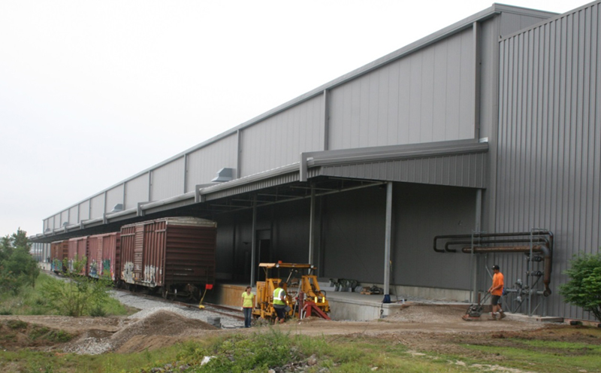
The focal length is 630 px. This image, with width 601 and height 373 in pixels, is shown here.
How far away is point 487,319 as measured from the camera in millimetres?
18266

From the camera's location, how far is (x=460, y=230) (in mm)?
21688

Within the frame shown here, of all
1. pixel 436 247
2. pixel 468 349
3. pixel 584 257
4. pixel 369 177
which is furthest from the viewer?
pixel 436 247

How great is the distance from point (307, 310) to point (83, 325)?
685 cm

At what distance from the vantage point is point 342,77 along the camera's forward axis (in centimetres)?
2802

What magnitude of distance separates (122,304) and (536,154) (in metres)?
19.0

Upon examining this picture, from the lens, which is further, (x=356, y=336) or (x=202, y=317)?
(x=202, y=317)

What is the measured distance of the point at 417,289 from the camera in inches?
935

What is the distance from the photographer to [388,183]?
20.0m

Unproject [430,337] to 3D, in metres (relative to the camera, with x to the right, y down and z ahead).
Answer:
(2.83, 3.29, 13.70)

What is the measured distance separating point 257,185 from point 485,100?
934cm

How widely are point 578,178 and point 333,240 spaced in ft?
47.5

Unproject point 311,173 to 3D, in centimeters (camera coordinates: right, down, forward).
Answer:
(35, -42, 1991)

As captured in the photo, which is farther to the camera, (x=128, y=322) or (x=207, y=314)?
(x=207, y=314)

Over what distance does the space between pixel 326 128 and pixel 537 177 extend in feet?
40.5

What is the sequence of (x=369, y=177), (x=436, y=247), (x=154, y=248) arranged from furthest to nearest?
(x=154, y=248) → (x=436, y=247) → (x=369, y=177)

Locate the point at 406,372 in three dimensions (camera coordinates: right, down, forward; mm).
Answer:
(1493, 2630, 8875)

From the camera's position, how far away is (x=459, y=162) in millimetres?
20328

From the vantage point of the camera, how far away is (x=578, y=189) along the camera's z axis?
17281 mm

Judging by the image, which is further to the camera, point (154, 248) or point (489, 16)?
point (154, 248)

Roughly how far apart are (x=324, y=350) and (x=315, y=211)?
21405 mm

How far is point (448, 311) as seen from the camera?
63.1 ft

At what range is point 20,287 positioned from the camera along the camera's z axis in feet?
108
